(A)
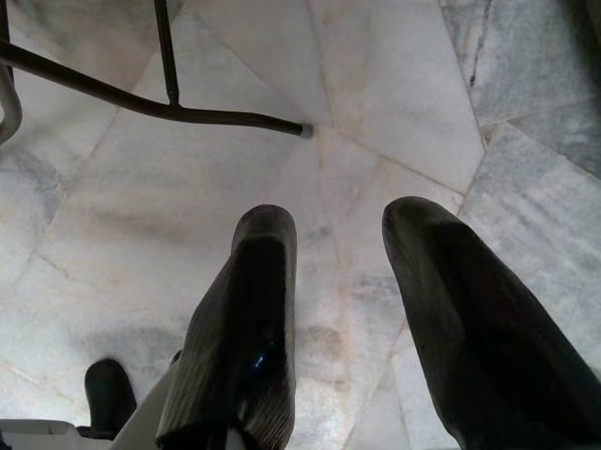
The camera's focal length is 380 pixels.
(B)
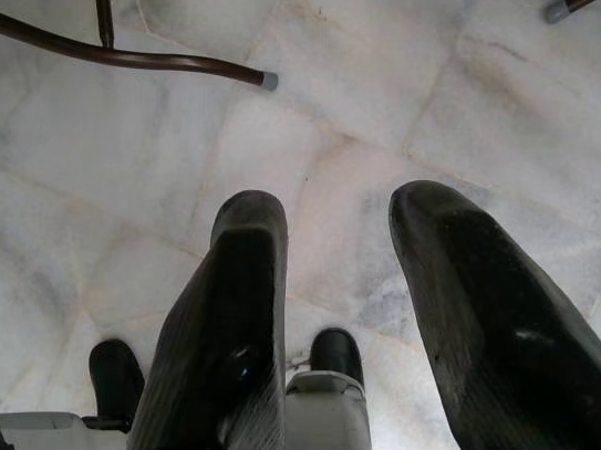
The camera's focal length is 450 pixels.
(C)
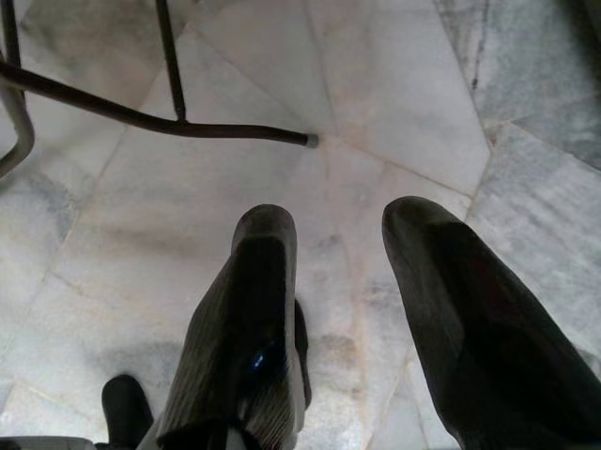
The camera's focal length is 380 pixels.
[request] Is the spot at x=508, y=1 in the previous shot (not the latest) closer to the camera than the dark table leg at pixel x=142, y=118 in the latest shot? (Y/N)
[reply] N
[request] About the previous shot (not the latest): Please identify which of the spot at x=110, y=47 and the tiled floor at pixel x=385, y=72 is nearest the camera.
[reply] the spot at x=110, y=47
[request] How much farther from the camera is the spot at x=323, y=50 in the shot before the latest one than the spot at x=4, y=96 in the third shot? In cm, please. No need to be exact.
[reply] 19 cm
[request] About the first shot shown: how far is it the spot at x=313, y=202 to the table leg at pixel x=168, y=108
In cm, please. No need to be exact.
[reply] 27 cm
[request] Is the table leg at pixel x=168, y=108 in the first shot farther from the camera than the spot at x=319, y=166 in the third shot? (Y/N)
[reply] N
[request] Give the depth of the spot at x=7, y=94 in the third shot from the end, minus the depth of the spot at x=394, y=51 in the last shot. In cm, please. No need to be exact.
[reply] -19 cm
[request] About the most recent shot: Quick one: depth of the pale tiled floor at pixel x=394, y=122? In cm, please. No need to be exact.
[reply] 67 cm
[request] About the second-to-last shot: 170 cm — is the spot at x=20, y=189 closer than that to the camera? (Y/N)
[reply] Y
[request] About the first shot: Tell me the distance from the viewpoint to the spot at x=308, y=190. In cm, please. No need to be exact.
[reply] 66 cm
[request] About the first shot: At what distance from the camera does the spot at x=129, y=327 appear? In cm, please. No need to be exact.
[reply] 63 cm
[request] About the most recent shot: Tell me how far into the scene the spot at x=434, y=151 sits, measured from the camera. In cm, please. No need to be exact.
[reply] 67 cm
